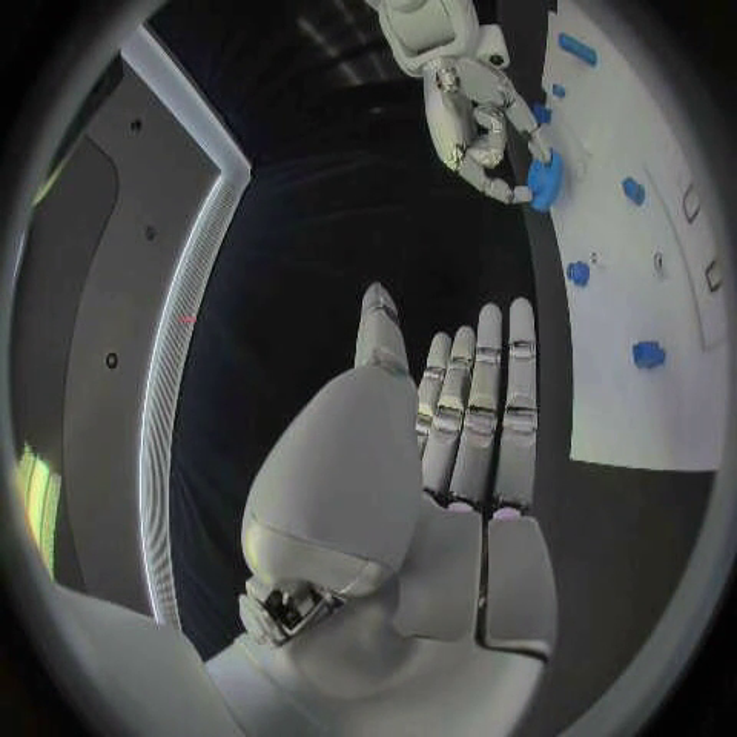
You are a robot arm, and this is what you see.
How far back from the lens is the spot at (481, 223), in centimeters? I'd say 65.6cm.
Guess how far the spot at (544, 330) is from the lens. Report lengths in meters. Approximately 0.255m.
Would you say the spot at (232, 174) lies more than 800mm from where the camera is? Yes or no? Yes.
